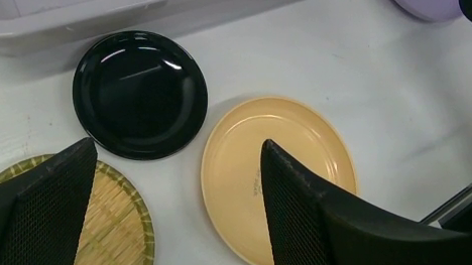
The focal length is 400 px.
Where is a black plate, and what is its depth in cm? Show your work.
Position in the image: (138, 86)
Endpoints: (91, 47), (188, 143)
Size in the image = sqrt((188 - 91)**2 + (143 - 47)**2) = 136 px
Actual size ~ 14.9 cm
Distance = focal length * actual size / size in the image = 400 * 14.9 / 136 = 43.8 cm
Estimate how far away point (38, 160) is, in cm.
37.6
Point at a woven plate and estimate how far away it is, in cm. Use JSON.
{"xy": [114, 260], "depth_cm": 37.8}
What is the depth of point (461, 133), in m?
0.59
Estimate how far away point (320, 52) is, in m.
0.55
